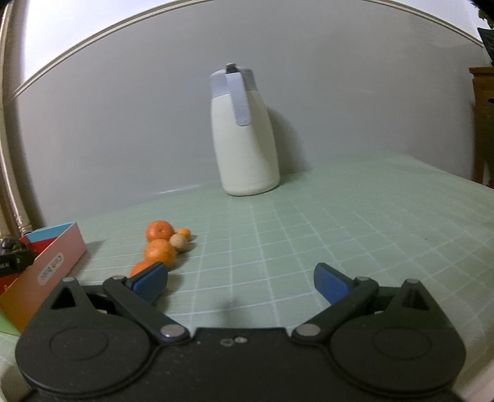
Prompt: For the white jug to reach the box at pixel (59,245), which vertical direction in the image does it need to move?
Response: Down.

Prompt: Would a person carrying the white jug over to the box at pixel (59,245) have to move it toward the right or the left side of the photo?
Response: Left.

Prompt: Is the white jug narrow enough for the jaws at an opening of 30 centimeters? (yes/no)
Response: Yes.

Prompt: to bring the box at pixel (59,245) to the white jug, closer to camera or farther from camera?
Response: Farther.

